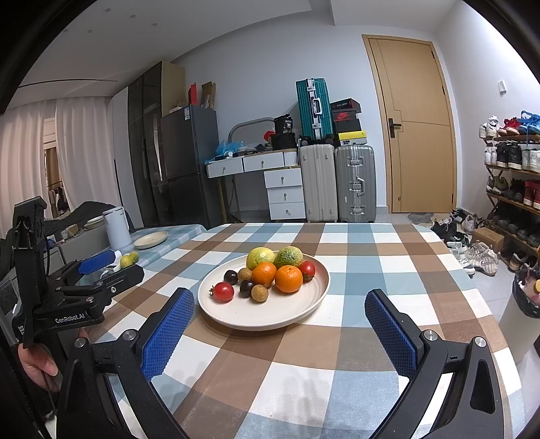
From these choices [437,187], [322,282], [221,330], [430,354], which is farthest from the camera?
[437,187]

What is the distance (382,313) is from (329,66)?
2.90 m

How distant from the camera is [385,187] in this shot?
7.611ft

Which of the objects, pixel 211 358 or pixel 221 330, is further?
pixel 221 330

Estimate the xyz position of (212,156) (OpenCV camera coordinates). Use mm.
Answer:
(-790, -915, 2264)

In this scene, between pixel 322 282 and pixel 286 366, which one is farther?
pixel 322 282

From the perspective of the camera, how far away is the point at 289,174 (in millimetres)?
2007

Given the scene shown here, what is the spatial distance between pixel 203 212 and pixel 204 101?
1.54 metres

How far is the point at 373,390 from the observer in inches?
5.39

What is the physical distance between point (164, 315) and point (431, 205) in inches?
119.48

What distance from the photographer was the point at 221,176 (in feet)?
7.61

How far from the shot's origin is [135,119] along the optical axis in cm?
218.3

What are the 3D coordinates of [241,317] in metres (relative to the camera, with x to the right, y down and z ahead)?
(-0.052, 0.115, 0.263)

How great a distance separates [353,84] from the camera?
1964 millimetres

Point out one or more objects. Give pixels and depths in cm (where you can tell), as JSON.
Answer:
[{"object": "white kettle", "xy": [116, 227], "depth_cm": 91.7}, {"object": "yellow lemon", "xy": [260, 257], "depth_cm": 34.9}, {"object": "green citrus", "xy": [288, 257], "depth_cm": 34.1}, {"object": "cream plate", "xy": [303, 304]}, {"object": "bin", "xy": [523, 314]}]

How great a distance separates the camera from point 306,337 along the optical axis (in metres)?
0.22

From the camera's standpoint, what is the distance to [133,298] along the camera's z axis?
320 millimetres

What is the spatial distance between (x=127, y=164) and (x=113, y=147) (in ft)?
1.59
